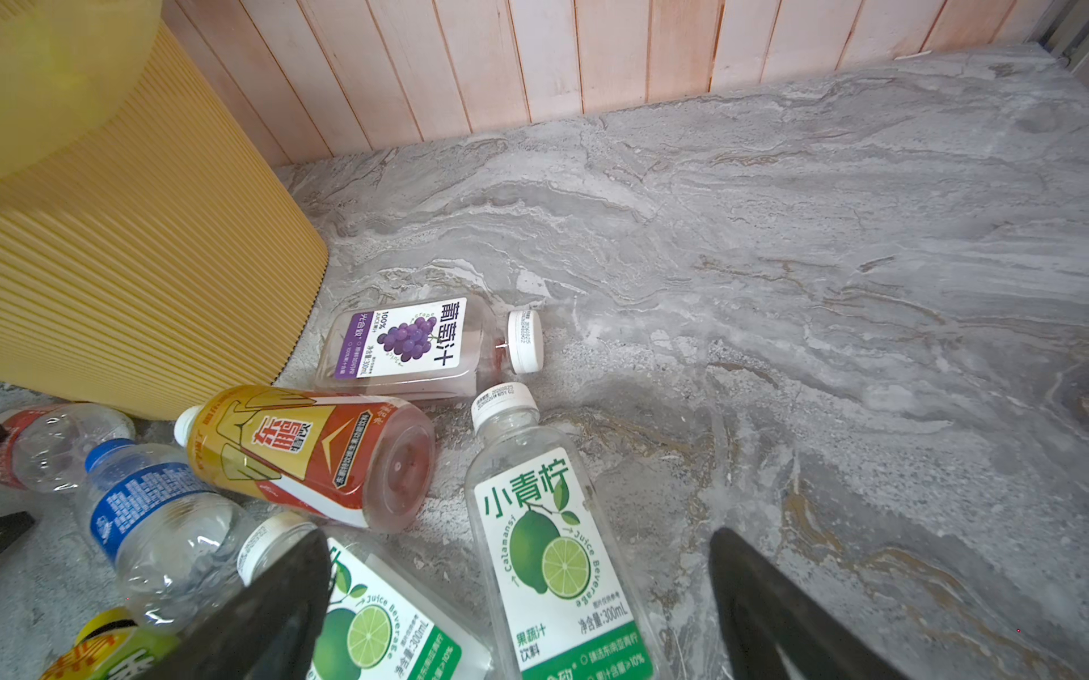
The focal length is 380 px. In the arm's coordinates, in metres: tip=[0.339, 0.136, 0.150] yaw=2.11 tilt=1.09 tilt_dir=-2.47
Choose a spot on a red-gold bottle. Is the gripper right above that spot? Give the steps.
Red-gold bottle: pixel (307, 454)
Going straight down, the gripper lands at: (568, 577)
Gap right in the image ≈ -0.132 m
Gap up in the image ≈ 0.056 m
Image right, in the arm's axes = (cos(yaw), sin(yaw)) = (cos(2.11), sin(2.11)) = (-0.513, 0.858)
Image up, in the arm's axes = (-sin(yaw), cos(yaw)) = (-0.858, -0.513)
Move = gap right × image right + gap up × image up = -0.132 × (-0.513, 0.858) + 0.056 × (-0.858, -0.513) = (0.020, -0.142) m
Target = tip + move = (0.339, 0.136) + (0.020, -0.142) = (0.359, -0.006) m
Length of the move = √(0.020² + (-0.142)²) = 0.143 m
Lined up (within 0.02 m)? 0.143 ≥ 0.02, so no
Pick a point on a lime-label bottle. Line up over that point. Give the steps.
Lime-label bottle: pixel (553, 542)
Going straight down, the gripper lands at: (568, 577)
Gap right in the image ≈ -0.006 m
Gap up in the image ≈ 0.014 m
Image right, in the arm's axes = (cos(yaw), sin(yaw)) = (cos(2.11), sin(2.11)) = (-0.513, 0.858)
Image up, in the arm's axes = (-sin(yaw), cos(yaw)) = (-0.858, -0.513)
Move = gap right × image right + gap up × image up = -0.006 × (-0.513, 0.858) + 0.014 × (-0.858, -0.513) = (-0.009, -0.012) m
Target = tip + move = (0.339, 0.136) + (-0.009, -0.012) = (0.330, 0.124) m
Length of the move = √((-0.009)² + (-0.012)²) = 0.015 m
Lined up before the move (within 0.02 m)? 0.015 < 0.02, so yes
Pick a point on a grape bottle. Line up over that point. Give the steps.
Grape bottle: pixel (413, 341)
Going straight down, the gripper lands at: (568, 577)
Gap right in the image ≈ -0.094 m
Gap up in the image ≈ 0.132 m
Image right, in the arm's axes = (cos(yaw), sin(yaw)) = (cos(2.11), sin(2.11)) = (-0.513, 0.858)
Image up, in the arm's axes = (-sin(yaw), cos(yaw)) = (-0.858, -0.513)
Move = gap right × image right + gap up × image up = -0.094 × (-0.513, 0.858) + 0.132 × (-0.858, -0.513) = (-0.065, -0.148) m
Target = tip + move = (0.339, 0.136) + (-0.065, -0.148) = (0.274, -0.012) m
Length of the move = √((-0.065)² + (-0.148)²) = 0.162 m
Lined up before the move (within 0.02 m)? 0.162 ≥ 0.02, so no
